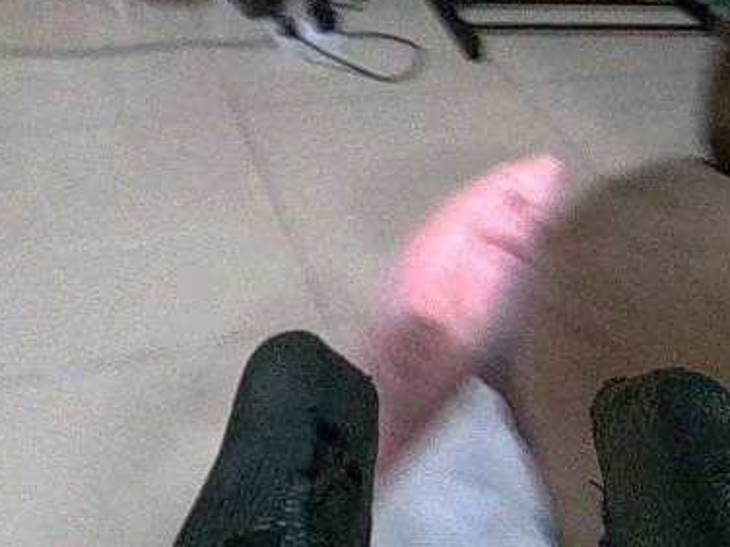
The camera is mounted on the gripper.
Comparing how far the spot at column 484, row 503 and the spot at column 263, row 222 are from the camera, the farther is the spot at column 263, row 222.
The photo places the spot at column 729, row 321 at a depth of 475 mm.
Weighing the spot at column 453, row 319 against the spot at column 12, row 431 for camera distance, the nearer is the spot at column 453, row 319.
